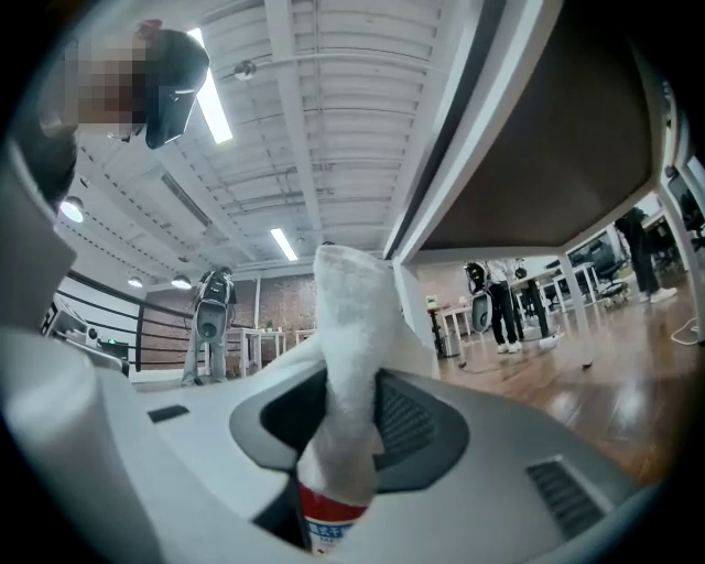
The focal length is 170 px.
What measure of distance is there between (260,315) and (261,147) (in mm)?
3774

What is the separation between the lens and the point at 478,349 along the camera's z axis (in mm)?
1931

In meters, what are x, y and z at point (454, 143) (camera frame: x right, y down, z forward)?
(0.142, -0.188, 0.170)

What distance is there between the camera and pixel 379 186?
108.63 inches

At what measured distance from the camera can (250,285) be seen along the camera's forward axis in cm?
429.5

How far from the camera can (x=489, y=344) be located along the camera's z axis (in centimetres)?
205.4

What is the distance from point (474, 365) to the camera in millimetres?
1341

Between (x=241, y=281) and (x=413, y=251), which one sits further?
(x=241, y=281)

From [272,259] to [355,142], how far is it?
359.2 centimetres

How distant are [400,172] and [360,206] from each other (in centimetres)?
103.0

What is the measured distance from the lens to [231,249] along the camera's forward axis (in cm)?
373.6

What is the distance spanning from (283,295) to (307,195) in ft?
9.142

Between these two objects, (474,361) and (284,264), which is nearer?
(474,361)

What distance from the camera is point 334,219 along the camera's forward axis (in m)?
3.489

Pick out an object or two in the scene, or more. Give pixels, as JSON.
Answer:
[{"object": "white cloth", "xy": [350, 332]}]

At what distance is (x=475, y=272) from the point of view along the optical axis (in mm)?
1595

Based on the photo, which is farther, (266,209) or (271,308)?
(271,308)

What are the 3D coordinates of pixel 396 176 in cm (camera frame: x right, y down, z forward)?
(76.7, -178.4, 257.4)
